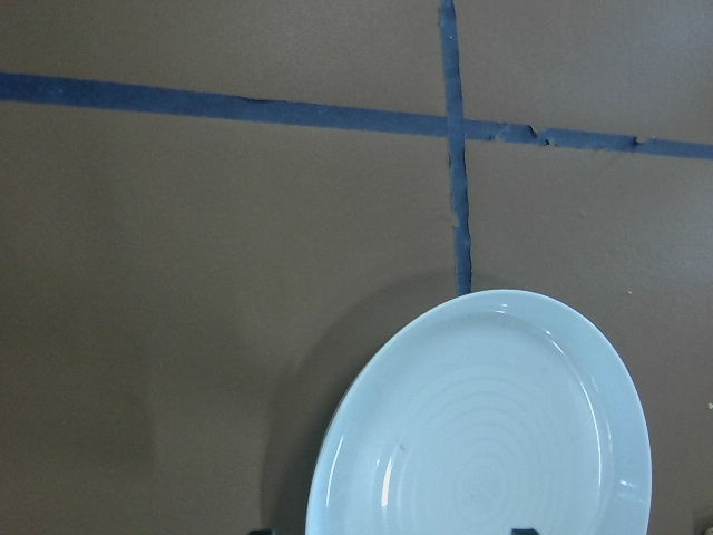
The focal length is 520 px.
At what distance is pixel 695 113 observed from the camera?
32.8cm

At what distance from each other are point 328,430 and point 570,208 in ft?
0.58

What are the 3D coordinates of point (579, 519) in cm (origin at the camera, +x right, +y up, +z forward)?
(11.8, -13.2, 27.1)

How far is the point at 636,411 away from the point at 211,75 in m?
0.26

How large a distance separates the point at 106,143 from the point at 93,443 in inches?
4.25

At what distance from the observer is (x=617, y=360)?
0.27m

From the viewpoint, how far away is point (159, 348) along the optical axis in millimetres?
194

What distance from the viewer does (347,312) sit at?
0.23 meters

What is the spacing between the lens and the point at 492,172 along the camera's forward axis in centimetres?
26.0

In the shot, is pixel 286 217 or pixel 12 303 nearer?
pixel 12 303

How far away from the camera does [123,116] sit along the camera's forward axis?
7.52 inches

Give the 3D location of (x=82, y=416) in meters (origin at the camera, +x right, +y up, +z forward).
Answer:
(-0.097, -0.052, 0.183)

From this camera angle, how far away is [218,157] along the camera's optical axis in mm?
205

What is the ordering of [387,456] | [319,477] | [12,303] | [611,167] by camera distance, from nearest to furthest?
[12,303]
[319,477]
[387,456]
[611,167]

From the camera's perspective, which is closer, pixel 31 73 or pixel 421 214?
pixel 31 73

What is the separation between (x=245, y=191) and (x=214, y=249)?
0.03 meters

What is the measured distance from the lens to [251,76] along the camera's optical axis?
0.21 metres

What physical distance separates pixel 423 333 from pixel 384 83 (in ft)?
0.38

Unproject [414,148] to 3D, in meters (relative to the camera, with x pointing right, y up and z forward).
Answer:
(0.027, 0.057, 0.242)

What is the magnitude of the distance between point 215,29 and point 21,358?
0.14 m

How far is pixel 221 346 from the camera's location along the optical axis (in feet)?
0.67

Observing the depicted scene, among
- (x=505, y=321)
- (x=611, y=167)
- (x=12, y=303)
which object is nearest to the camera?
(x=12, y=303)
